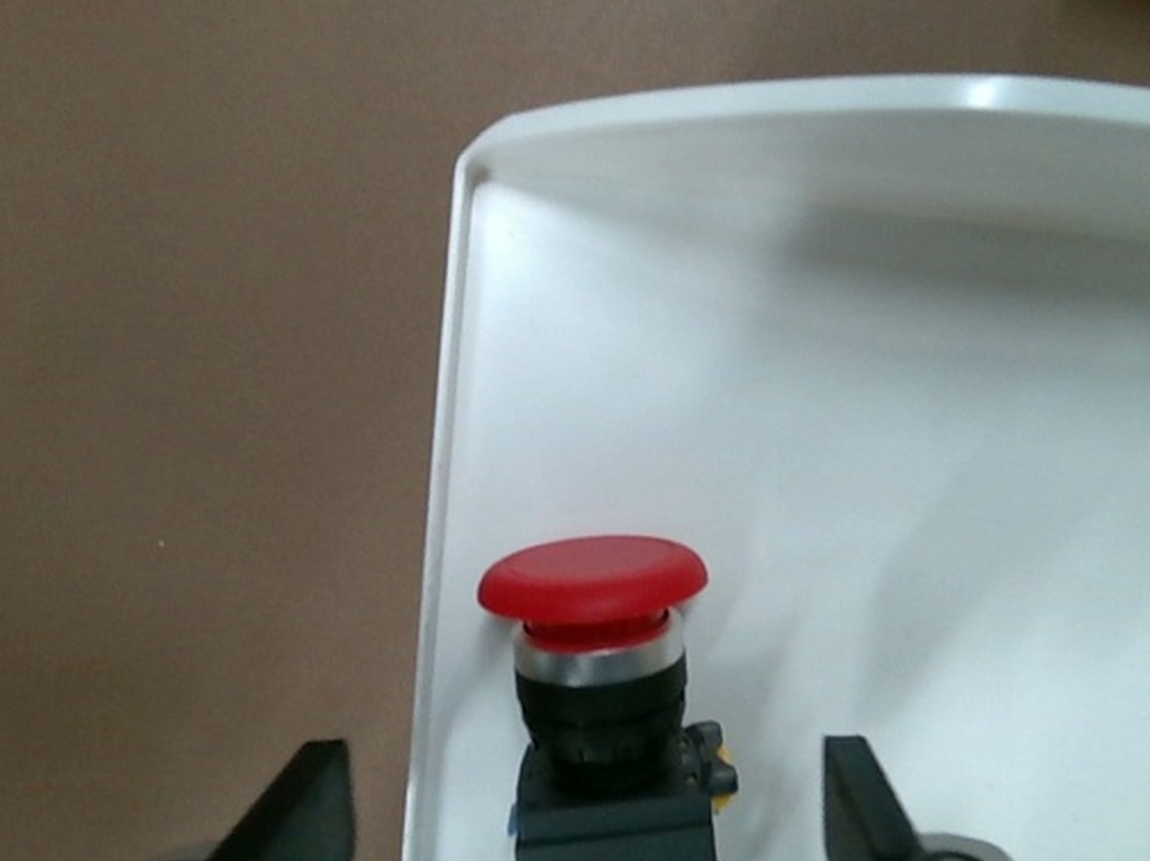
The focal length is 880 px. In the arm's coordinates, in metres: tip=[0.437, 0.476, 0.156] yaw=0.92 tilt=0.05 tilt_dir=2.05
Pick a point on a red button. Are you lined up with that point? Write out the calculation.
Red button: pixel (596, 673)
Going straight down, the gripper lands at: (585, 759)
Offset right in the image ≈ 0.003 m
Offset up in the image ≈ 0.025 m
Image right, in the arm's axes = (cos(yaw), sin(yaw)) = (cos(0.92), sin(0.92)) = (0.606, 0.796)
Image up, in the arm's axes = (-sin(yaw), cos(yaw)) = (-0.796, 0.606)
Move = offset right × image right + offset up × image up = 0.003 × (0.606, 0.796) + 0.025 × (-0.796, 0.606) = (-0.018, 0.018) m
Goal = tip + move = (0.437, 0.476) + (-0.018, 0.018) = (0.419, 0.494) m
Distance to move = √((-0.018)² + 0.018²) = 0.025 m
Lined up (within 0.02 m)? 0.025 ≥ 0.02, so no
